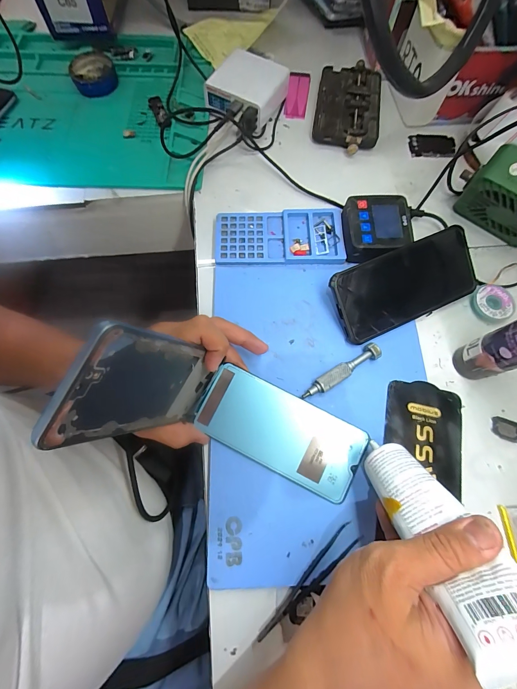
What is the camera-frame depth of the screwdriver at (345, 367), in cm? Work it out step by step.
Opposite edges: (301, 398), (379, 347)
Physical span parallel to the image plane ≈ 9.3 cm
Span in the image = √((379 - 301)² + (398 - 347)²) = 93 px
Focal length ≈ 310 px
Distance from the camera = focal length · physical span / span in the image = 310 · 9.3 / 93 = 31.0 cm
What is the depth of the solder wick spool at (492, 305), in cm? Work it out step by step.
Opposite edges: (470, 305), (515, 305)
Physical span parallel to the image plane ≈ 5.1 cm
Span in the image = 515 - 470 = 45 px
Distance from the camera = focal length · physical span / span in the image = 310 · 5.1 / 45 = 35.1 cm
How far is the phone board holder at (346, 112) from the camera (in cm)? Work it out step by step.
Opposite edges: (350, 67), (350, 153)
Physical span parallel to the image plane ≈ 12.3 cm
Span in the image = 153 - 67 = 86 px
Distance from the camera = focal length · physical span / span in the image = 310 · 12.3 / 86 = 44.3 cm
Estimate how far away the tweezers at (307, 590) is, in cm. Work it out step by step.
Opposite edges: (349, 522), (255, 641)
Physical span parallel to the image plane ≈ 12.6 cm
Span in the image = √((349 - 255)² + (641 - 522)²) = 152 px
Distance from the camera = focal length · physical span / span in the image = 310 · 12.6 / 152 = 25.7 cm
